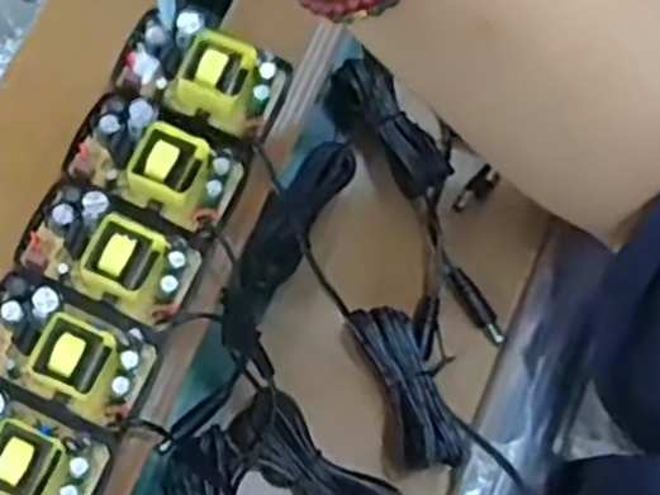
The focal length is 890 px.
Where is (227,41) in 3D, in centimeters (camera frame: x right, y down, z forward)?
(-4.3, -8.4, 36.7)

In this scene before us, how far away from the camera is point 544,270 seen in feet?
1.44

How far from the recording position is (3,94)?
36.2cm

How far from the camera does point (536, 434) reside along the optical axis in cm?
40.7

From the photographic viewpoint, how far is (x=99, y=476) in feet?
1.03

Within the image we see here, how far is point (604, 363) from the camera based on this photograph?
0.38 meters

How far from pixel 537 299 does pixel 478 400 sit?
2.10 inches

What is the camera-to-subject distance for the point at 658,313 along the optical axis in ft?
1.19

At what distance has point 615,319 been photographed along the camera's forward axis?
375 millimetres

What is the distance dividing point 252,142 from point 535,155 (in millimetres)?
106

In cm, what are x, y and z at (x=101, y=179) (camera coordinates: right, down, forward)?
(-9.2, -2.8, 35.1)

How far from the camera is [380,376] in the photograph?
15.74 inches

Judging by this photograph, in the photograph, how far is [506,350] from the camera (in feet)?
1.39

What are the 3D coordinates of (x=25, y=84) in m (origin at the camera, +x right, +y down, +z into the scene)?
(-0.130, -0.071, 0.368)

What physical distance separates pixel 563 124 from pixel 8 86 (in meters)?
0.22
